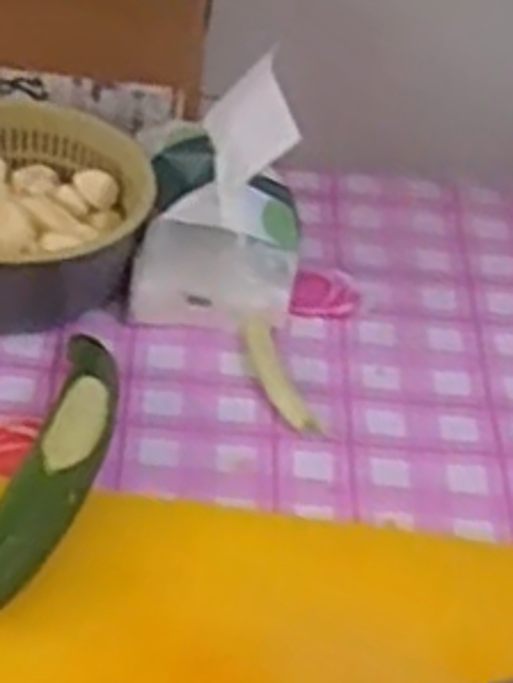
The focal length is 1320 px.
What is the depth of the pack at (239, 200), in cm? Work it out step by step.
Endpoints: (248, 69), (236, 328)
Physical span ≈ 14.7 cm
Apparent span = √((248 - 236)² + (328 - 69)²) = 259 px
Depth = focal length × physical span / apparent span = 1320 × 14.7 / 259 = 74.9 cm
